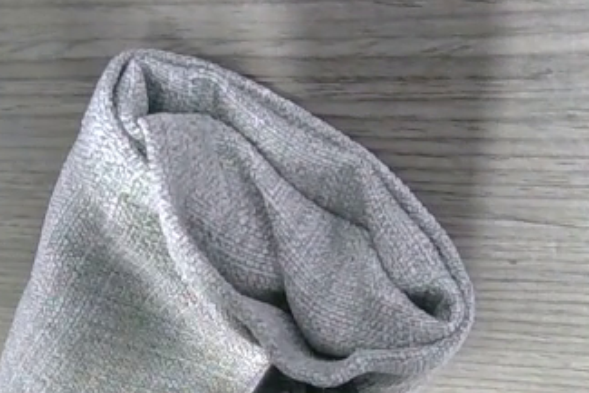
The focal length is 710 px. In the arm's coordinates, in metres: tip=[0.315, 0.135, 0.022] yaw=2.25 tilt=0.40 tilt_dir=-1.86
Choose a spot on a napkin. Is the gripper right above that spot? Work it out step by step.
Napkin: at (232, 268)
Where the gripper would land: (321, 343)
Gap right in the image ≈ -0.010 m
Gap up in the image ≈ 0.030 m
Image right, in the arm's axes = (cos(yaw), sin(yaw)) = (cos(2.25), sin(2.25)) = (-0.628, 0.778)
Image up, in the arm's axes = (-sin(yaw), cos(yaw)) = (-0.778, -0.628)
Move = gap right × image right + gap up × image up = -0.010 × (-0.628, 0.778) + 0.030 × (-0.778, -0.628) = (-0.017, -0.027) m
New position = tip + move = (0.315, 0.135) + (-0.017, -0.027) = (0.298, 0.108) m
Distance to move = √((-0.017)² + (-0.027)²) = 0.032 m
Lined up (within 0.02 m)? 0.032 ≥ 0.02, so no
